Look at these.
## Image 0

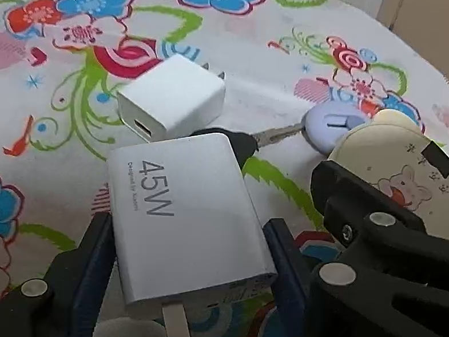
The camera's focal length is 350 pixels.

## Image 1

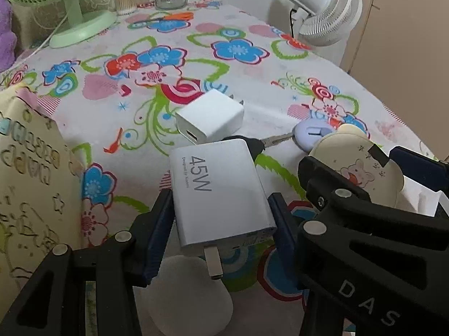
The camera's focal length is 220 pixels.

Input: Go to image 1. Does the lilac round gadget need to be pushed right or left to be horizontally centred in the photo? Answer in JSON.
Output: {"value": "left"}
